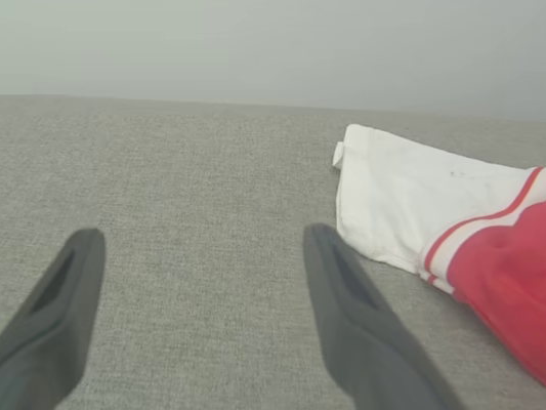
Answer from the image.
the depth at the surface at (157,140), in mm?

about 358 millimetres

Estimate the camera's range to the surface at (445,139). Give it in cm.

about 38.4 centimetres

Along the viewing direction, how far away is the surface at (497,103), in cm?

about 61.3 centimetres

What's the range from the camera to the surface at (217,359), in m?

about 0.203 metres

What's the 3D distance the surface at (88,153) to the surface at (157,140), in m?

about 0.050 metres

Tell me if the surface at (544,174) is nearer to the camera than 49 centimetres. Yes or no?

yes

